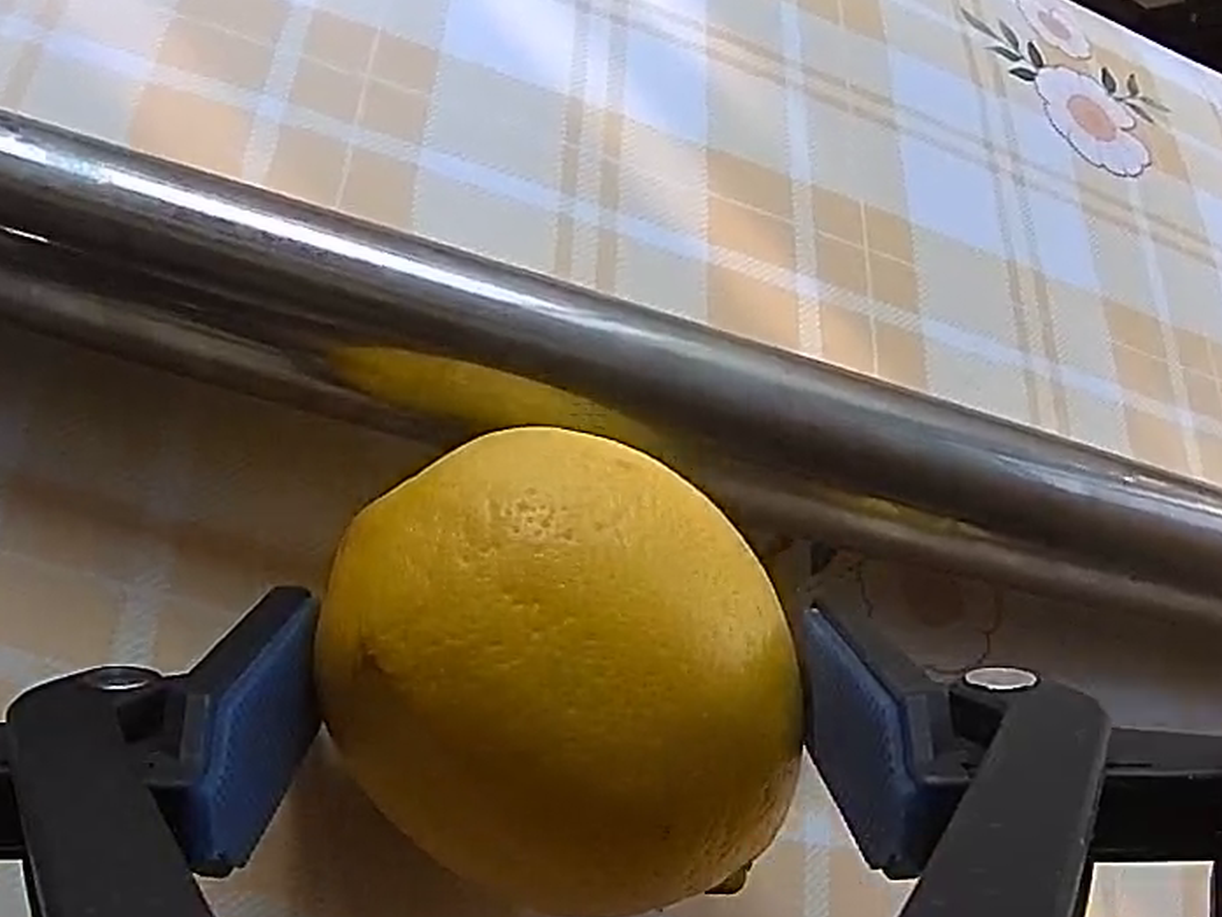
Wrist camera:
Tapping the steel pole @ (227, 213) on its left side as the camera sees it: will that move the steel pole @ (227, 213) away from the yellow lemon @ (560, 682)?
No.
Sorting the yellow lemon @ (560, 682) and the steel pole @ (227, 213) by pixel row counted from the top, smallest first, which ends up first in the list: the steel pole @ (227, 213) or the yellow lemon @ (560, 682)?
The steel pole.
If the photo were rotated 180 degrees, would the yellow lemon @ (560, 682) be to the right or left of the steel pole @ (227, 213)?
Left.
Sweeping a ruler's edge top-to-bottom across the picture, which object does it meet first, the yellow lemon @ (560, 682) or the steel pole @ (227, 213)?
The steel pole.
